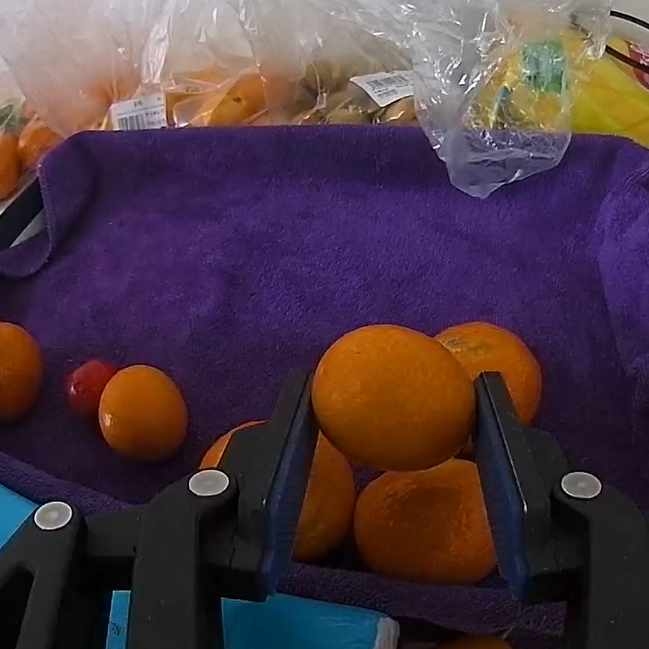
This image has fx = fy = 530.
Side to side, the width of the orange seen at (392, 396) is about 3.3 cm.
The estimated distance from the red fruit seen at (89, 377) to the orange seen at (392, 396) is 13.1 cm.
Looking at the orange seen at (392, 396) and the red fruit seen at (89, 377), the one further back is the red fruit.
